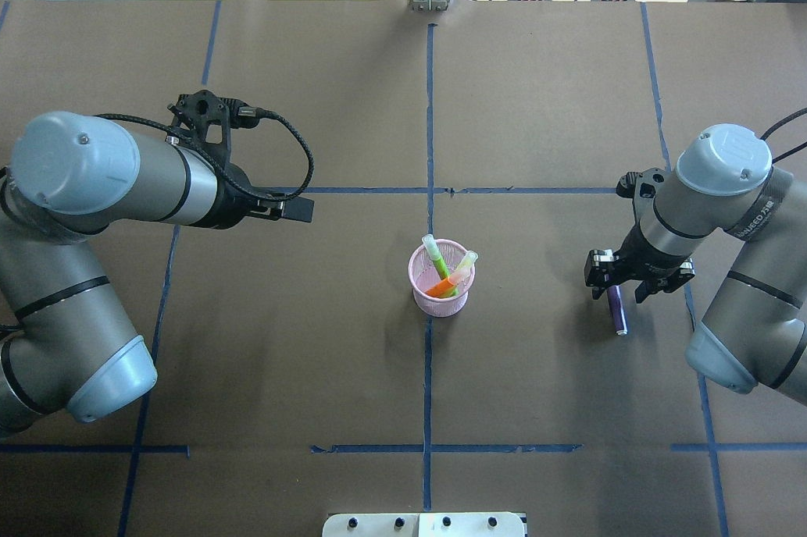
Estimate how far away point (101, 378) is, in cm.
45.8
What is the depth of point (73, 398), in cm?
45.6
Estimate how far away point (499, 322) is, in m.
0.818
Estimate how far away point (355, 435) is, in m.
0.761
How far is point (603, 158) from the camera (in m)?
0.927
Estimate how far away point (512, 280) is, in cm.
84.6
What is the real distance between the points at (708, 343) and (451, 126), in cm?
55.7
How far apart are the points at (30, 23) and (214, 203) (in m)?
0.823
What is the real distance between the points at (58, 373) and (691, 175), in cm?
60.2
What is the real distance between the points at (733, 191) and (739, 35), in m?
0.657
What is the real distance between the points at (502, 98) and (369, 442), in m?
0.611
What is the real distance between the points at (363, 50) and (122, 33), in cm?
44.8
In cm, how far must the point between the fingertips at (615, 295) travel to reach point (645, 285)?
4.6
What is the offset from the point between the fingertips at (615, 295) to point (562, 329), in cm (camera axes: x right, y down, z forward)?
-8.1, 5.1, 0.0
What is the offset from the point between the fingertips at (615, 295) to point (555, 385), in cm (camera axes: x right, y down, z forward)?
-9.7, 12.7, -3.0
